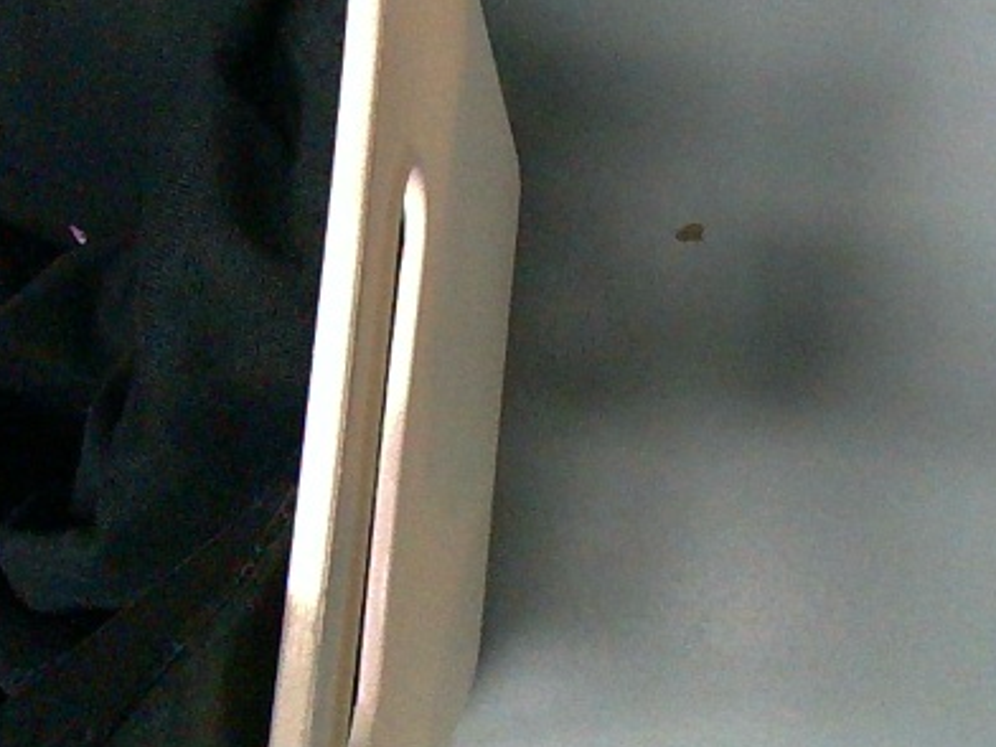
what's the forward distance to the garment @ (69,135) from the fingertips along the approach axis Roughly 14.8cm ahead of the tips.
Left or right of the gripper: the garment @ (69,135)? My answer: left.
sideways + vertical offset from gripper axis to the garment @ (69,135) Shift 14.0cm to the left and 2.1cm down.
